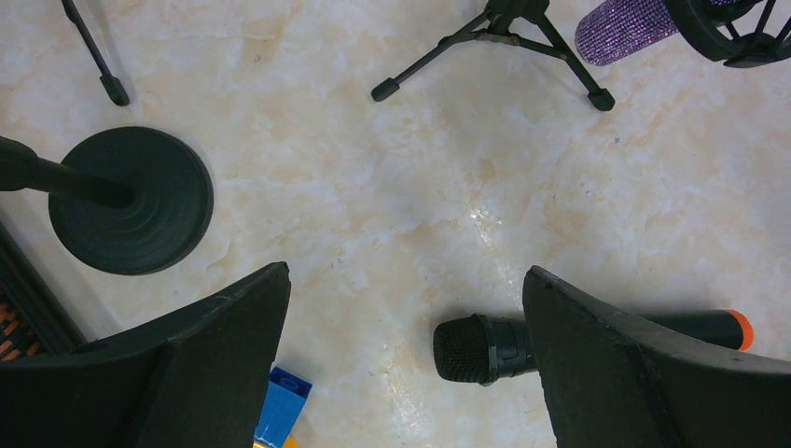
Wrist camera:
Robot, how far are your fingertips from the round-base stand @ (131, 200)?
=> 23.5 cm
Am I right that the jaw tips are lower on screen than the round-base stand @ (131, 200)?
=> yes
